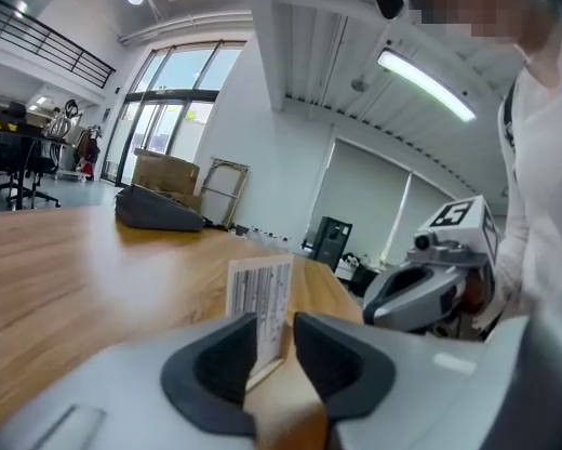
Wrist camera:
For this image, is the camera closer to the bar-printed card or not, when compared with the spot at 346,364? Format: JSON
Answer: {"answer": false}
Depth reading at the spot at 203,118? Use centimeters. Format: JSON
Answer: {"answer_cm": 296}
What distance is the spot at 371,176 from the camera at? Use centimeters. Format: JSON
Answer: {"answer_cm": 280}
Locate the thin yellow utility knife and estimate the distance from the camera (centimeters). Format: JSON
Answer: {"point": null, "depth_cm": null}
